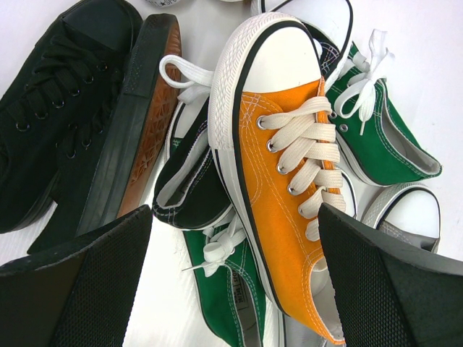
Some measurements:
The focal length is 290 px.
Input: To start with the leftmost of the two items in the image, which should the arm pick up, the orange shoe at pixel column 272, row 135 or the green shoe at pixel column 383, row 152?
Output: the orange shoe
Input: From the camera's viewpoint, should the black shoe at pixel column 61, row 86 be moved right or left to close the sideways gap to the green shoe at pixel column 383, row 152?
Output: right
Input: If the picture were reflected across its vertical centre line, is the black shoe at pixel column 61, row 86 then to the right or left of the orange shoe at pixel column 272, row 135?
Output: right
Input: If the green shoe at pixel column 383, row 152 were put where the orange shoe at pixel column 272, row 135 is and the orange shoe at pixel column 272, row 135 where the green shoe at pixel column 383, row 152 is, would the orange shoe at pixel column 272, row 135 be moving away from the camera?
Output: yes
